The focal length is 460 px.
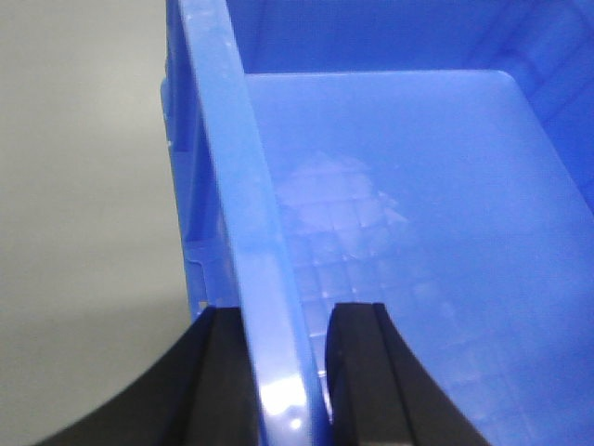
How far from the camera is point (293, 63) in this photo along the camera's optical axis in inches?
14.01

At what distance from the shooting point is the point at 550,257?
345 millimetres

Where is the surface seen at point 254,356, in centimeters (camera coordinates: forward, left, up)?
(9.3, 0.7, -3.1)

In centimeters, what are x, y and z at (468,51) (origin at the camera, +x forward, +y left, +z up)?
(39.1, -15.4, 12.9)

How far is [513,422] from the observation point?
11.08 inches

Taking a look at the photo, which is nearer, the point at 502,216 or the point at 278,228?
the point at 278,228

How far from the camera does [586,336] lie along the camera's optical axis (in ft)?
1.053

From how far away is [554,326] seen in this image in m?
0.319

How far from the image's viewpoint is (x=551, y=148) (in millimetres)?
392

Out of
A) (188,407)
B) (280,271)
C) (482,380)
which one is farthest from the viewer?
(482,380)

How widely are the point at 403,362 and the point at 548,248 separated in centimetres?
31.5

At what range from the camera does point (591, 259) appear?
0.346 metres

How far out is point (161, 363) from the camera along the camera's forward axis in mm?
85

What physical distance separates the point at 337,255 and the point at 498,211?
0.140m

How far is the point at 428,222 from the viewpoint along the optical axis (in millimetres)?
334

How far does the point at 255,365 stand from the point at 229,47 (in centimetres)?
8.0

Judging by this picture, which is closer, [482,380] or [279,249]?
[279,249]

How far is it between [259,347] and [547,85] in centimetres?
39.0

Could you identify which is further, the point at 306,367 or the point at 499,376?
the point at 499,376

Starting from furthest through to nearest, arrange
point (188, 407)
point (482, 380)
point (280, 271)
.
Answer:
point (482, 380)
point (280, 271)
point (188, 407)

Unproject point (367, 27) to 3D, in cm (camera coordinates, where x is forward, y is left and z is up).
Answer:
(34.1, -5.9, 13.1)

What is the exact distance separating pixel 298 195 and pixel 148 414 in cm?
25.5

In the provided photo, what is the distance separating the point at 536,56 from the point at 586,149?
0.088 meters
